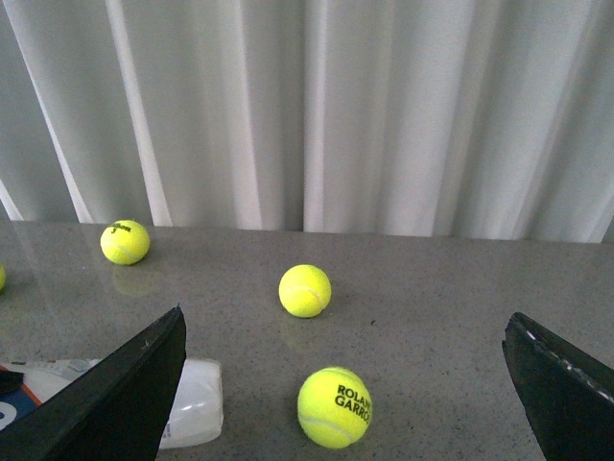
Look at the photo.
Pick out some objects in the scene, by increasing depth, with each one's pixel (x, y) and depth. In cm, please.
- yellow tennis ball: [335, 407], 32.5 cm
- yellow tennis ball: [305, 290], 47.1 cm
- yellow tennis ball: [126, 242], 56.8 cm

